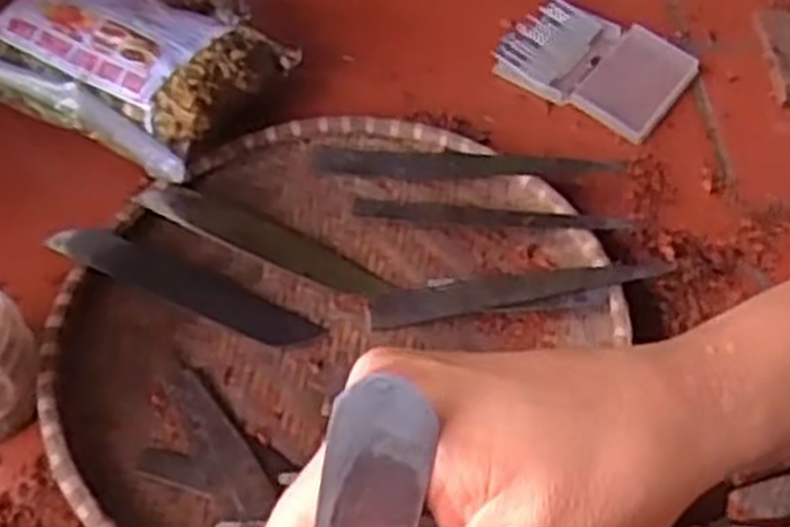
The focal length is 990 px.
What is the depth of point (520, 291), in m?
0.614
